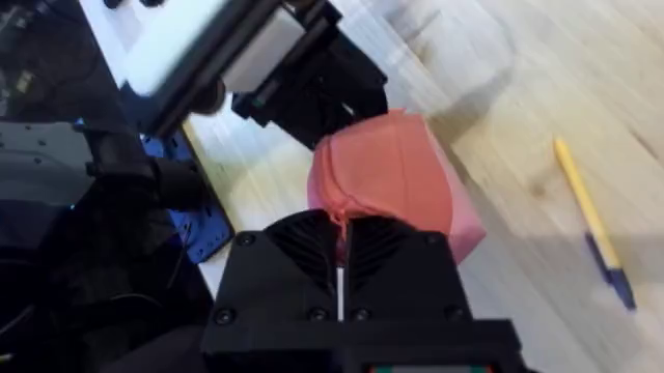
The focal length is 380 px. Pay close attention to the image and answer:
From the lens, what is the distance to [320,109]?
0.265 metres

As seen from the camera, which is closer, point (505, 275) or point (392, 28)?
point (505, 275)

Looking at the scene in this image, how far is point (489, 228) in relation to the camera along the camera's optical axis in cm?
34.6

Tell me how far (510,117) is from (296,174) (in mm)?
230

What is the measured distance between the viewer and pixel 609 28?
32.3 cm

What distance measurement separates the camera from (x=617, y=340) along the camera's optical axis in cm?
29.8

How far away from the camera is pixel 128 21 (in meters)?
0.592

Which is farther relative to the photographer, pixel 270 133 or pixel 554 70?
pixel 270 133

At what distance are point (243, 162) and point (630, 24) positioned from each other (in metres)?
0.407

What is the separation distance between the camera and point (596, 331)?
30.4cm

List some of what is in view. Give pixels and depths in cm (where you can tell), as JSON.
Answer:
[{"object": "bag", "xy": [389, 165]}, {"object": "yellow pen", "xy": [591, 224], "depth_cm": 30.9}]

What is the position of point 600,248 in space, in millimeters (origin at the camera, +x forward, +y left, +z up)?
(304, -212, -54)

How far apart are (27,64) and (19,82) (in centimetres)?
11.4

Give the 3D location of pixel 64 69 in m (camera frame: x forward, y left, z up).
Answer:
(1.995, 1.431, 0.587)

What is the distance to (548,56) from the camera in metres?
0.340

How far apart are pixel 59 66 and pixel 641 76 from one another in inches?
97.67

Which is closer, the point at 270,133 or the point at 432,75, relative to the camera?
the point at 432,75

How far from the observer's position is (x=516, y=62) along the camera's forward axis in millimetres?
351
